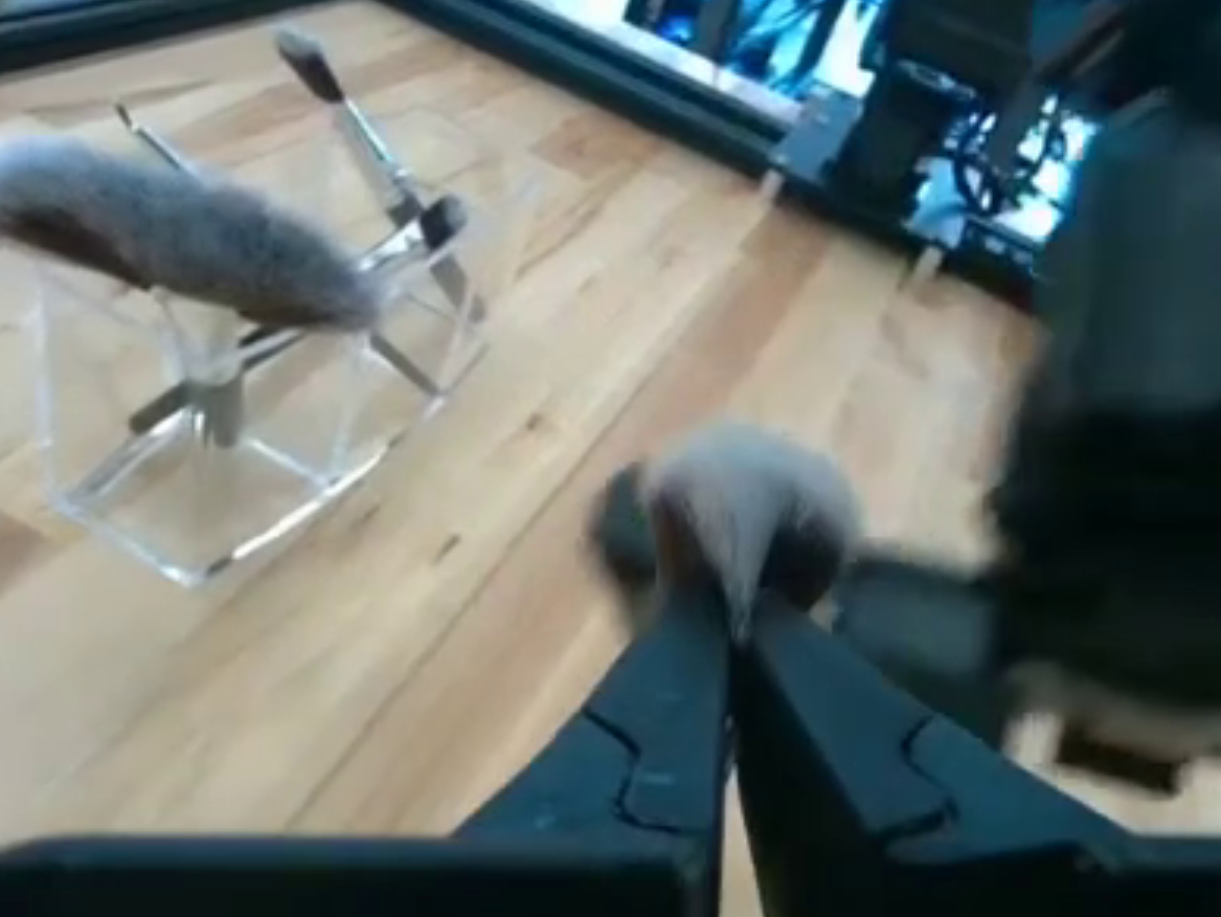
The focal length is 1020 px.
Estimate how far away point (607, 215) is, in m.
0.544
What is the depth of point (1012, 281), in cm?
62.1
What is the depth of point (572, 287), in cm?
47.5
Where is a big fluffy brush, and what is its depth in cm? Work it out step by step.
Pixel: (133, 218)
Endpoints: (161, 287), (194, 175)
Apparent size = √((194 - 161)² + (287 - 175)²) = 117 px
Real size ≈ 2.3 cm
Depth = focal length × real size / apparent size = 1020 × 2.3 / 117 = 20.1 cm
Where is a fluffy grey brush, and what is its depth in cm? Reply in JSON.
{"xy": [751, 510], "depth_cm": 11.4}
